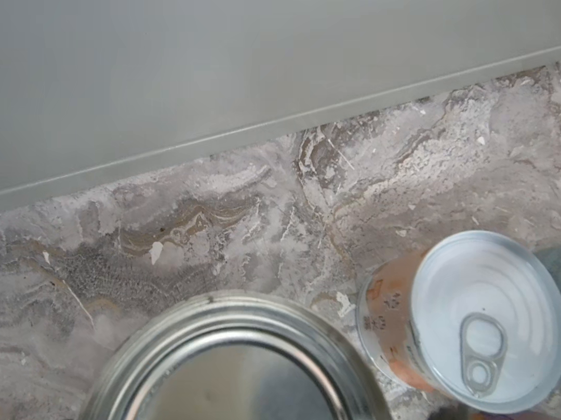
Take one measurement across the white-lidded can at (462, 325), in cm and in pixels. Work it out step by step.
True size ≈ 7.3 cm
Edge pixels: (440, 390), (495, 233)
Size in the image = sqrt((495 - 440)^2 + (390 - 233)^2) = 166 px
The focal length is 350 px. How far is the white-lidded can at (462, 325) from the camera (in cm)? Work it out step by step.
Distance from the camera = focal length * true size / size in the image = 350 * 7.3 / 166 = 15.4 cm
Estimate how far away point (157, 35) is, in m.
0.130
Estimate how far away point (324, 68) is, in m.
0.184
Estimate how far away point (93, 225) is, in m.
0.210
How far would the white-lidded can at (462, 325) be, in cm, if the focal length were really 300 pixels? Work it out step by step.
Distance from the camera = focal length * true size / size in the image = 300 * 7.3 / 166 = 13.2 cm
